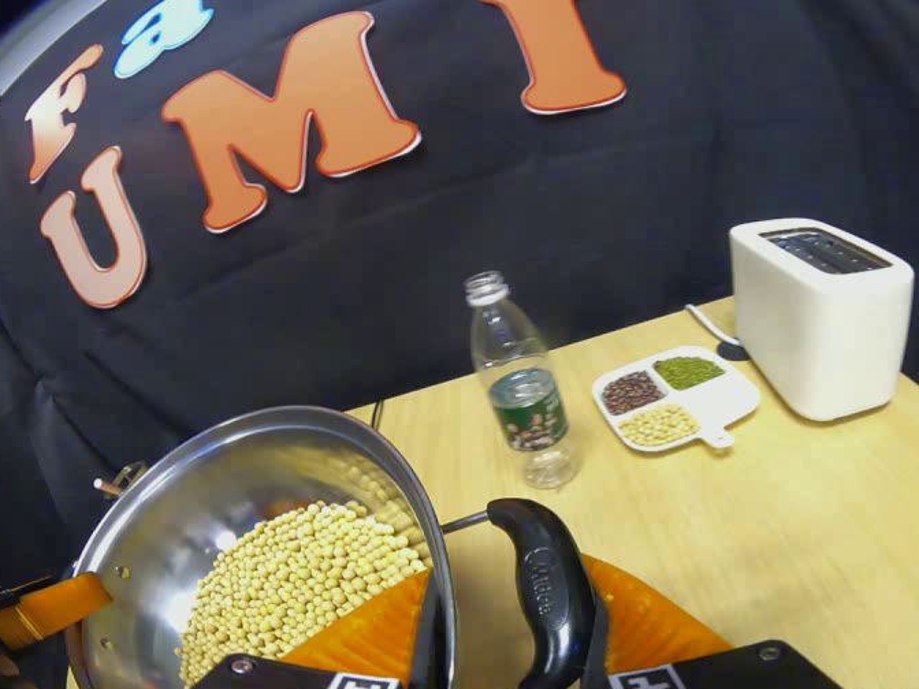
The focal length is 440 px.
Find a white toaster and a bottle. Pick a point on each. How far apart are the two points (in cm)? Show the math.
White toaster: at (818, 282), depth ≈ 28.7 cm
Bottle: at (509, 350), depth ≈ 34.2 cm
Gap across the image ≈ 26.7 cm
Depth gap = 34.2 − 28.7 = 5.5 cm
Straight-line distance = √(gap across the image² + depth gap²) = √(26.7² + 5.5²) = 27.3 cm
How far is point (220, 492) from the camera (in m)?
0.227
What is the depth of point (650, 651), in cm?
7.5
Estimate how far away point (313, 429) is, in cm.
20.3
